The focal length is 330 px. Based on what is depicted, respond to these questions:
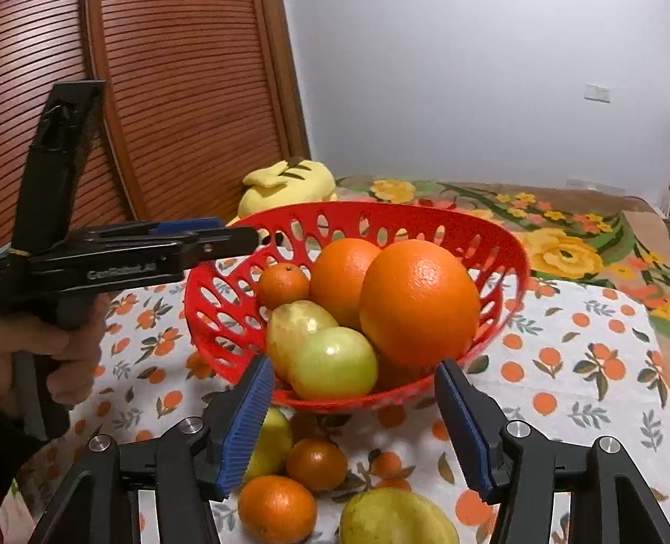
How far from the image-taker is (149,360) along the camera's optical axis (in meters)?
0.313

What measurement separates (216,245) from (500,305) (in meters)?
0.180

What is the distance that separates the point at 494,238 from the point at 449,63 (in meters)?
1.906

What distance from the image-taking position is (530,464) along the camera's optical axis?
5.8 cm

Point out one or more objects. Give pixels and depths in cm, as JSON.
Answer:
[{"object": "pear", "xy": [398, 543], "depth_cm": 10.7}, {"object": "red perforated basket", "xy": [363, 214], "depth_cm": 33.7}, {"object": "slatted wooden door", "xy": [175, 82], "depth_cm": 79.5}, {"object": "half-hidden yellow fruit", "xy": [274, 436], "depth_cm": 18.4}]

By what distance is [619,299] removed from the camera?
26.0cm

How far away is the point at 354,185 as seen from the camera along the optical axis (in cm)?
140.7

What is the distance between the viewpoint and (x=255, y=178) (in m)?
1.045

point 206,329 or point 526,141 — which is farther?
point 526,141

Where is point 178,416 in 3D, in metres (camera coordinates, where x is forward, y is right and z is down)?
(0.248, -0.139, 0.125)

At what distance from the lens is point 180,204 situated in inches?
36.17

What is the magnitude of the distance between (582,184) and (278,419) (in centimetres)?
219.5

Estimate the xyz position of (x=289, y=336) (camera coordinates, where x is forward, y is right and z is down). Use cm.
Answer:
(22.9, -3.2, 4.6)

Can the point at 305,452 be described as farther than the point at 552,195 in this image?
No

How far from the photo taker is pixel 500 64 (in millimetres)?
1453

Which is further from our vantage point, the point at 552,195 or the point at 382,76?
the point at 382,76

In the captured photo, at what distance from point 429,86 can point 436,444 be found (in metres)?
2.054

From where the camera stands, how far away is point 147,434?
0.232 metres
